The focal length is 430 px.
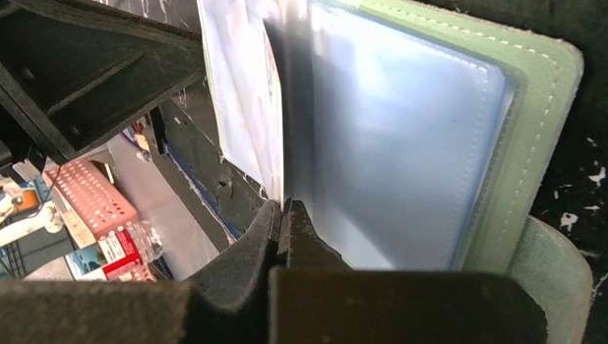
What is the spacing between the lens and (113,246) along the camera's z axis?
0.629m

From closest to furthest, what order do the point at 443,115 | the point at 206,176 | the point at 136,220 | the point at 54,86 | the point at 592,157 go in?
the point at 592,157
the point at 443,115
the point at 54,86
the point at 206,176
the point at 136,220

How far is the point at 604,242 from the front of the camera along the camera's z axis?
0.090 metres

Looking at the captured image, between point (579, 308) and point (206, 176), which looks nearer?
point (579, 308)

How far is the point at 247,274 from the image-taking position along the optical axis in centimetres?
8.1

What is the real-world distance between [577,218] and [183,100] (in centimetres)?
25.2

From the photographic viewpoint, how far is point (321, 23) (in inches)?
5.15

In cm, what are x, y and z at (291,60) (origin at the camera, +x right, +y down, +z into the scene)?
(-0.4, -3.8, 14.5)

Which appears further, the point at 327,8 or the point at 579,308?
the point at 327,8

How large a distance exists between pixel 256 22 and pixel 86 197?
0.724 metres

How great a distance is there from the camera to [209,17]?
0.584ft

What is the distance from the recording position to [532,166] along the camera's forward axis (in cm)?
9.4

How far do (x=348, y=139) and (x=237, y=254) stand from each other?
6.2 cm

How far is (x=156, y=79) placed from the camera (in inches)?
7.84

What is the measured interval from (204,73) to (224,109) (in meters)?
0.025

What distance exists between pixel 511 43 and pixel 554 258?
51 millimetres

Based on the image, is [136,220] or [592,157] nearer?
[592,157]

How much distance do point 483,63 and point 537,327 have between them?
0.074 metres

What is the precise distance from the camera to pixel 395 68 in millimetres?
113

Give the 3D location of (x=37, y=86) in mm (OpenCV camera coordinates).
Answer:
(-112, -36, 176)

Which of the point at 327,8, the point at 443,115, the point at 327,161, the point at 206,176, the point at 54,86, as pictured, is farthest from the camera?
the point at 206,176

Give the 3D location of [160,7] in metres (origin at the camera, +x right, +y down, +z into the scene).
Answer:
(-0.088, -0.101, 0.259)

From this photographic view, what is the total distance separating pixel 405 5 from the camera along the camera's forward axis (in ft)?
0.350
